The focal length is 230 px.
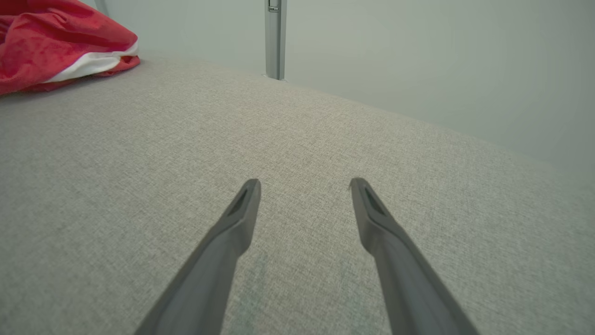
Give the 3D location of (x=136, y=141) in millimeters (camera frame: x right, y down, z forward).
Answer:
(-139, -21, 196)

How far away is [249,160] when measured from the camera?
184mm

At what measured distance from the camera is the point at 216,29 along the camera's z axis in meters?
0.721

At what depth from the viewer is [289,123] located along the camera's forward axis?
0.238 m

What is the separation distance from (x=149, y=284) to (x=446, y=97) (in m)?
0.607

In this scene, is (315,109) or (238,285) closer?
(238,285)

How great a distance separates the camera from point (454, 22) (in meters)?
0.433

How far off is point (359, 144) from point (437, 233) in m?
0.100

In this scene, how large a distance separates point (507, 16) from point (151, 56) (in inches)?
25.52

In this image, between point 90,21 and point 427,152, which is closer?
point 427,152

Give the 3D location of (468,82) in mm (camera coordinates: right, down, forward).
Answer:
(359, -177, 472)

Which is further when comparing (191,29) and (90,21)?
(191,29)

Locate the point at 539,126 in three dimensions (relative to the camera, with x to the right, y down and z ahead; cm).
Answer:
(49.2, -8.0, 44.5)

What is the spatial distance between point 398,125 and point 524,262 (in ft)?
0.551

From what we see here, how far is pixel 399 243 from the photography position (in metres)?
0.070

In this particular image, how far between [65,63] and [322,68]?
1.713 ft

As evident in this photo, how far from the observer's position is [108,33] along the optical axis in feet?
0.975

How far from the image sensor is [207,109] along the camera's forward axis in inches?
9.72

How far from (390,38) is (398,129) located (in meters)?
0.360

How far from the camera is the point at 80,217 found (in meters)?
0.140

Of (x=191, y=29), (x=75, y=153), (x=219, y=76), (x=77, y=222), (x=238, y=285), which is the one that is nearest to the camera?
(x=238, y=285)

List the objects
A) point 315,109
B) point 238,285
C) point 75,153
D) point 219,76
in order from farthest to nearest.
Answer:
1. point 219,76
2. point 315,109
3. point 75,153
4. point 238,285

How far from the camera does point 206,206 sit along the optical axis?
0.148 m
